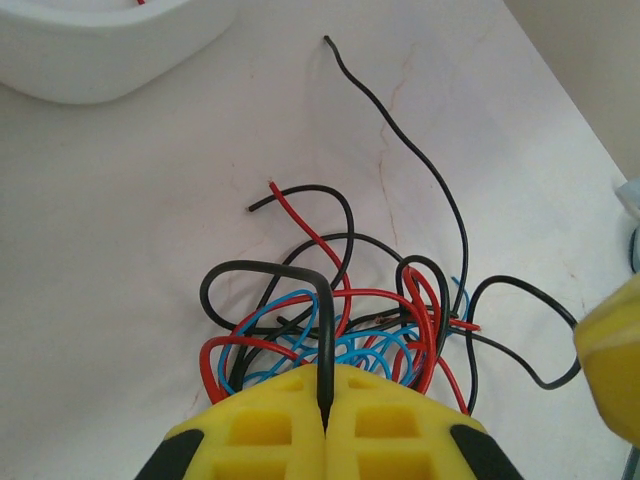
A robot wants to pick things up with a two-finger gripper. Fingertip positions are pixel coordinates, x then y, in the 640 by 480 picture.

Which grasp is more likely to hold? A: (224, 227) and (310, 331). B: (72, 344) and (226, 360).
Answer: A

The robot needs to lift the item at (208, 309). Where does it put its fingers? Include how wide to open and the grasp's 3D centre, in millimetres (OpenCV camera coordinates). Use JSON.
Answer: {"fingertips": [[201, 259], [317, 274]], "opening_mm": 40, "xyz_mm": [-19, 9, 130]}

